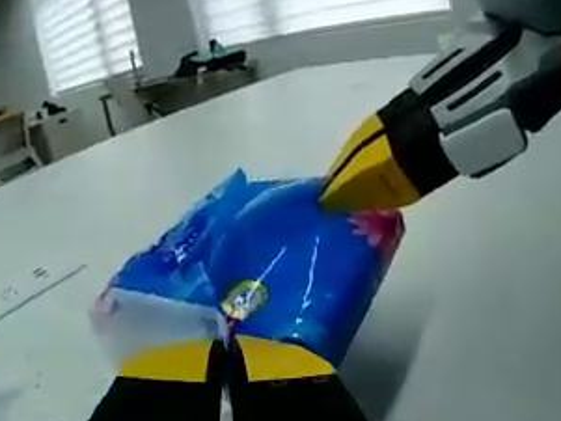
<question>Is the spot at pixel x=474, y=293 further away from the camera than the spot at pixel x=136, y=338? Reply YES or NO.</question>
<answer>YES.</answer>
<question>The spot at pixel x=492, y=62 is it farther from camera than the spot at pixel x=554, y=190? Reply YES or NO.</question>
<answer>NO.</answer>
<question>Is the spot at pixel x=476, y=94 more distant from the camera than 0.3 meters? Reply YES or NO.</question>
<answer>NO.</answer>
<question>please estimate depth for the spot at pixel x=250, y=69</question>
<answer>Approx. 2.421 meters.</answer>
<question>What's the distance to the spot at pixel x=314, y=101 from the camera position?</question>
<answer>Approx. 0.940 meters.</answer>
